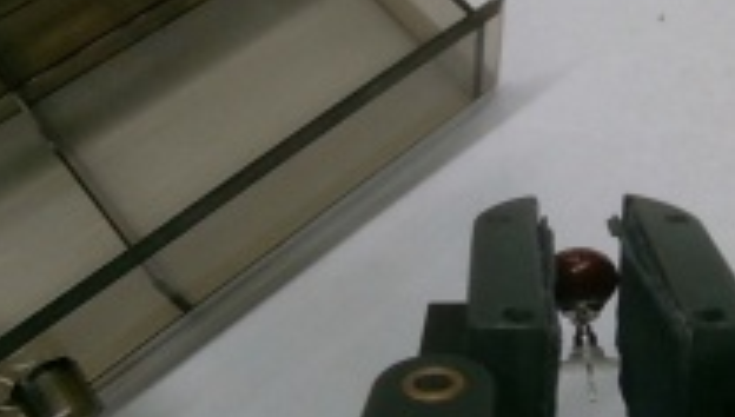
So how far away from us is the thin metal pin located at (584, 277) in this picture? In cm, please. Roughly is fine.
9 cm.
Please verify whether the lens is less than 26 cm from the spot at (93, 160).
Yep.
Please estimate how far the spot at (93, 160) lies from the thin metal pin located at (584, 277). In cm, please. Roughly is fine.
12 cm.
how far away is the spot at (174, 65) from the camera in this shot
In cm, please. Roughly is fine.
18 cm.
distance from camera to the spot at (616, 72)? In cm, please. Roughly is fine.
17 cm.
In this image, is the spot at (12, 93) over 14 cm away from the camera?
Yep.
